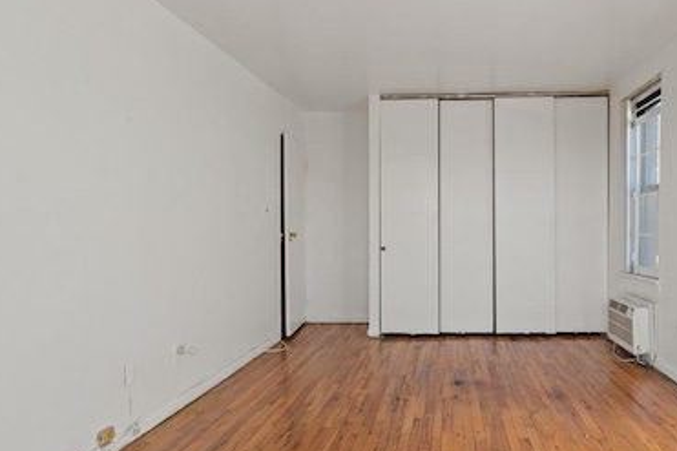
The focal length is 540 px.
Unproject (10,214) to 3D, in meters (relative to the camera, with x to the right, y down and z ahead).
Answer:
(-1.29, -0.05, 2.42)

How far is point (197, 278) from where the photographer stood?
13.3 ft

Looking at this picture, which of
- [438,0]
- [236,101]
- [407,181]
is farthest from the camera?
[407,181]

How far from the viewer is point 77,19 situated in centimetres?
283

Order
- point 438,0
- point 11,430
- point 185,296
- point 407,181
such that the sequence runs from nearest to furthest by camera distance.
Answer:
point 11,430 → point 438,0 → point 185,296 → point 407,181

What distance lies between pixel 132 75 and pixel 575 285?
4.46 m

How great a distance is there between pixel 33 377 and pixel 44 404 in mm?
148

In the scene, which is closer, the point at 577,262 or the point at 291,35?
the point at 291,35

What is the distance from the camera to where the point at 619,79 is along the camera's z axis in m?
4.87

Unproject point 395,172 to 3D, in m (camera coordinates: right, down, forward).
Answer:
(0.63, -0.57, 5.77)

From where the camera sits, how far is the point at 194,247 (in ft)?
13.1

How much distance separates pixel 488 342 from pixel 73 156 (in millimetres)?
4024

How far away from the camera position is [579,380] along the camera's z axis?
152 inches

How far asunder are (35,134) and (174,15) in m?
1.54

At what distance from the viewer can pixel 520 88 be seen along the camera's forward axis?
5.29m

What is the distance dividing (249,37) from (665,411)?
3.81 metres

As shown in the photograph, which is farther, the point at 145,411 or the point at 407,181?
the point at 407,181

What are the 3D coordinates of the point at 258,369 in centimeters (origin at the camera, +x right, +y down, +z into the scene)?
(-63, 120, 468)

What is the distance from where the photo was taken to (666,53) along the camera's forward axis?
3822 mm

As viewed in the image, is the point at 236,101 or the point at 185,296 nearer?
the point at 185,296

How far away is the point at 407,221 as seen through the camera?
18.9 feet

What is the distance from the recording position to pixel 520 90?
211 inches

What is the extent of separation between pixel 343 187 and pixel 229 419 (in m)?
3.65
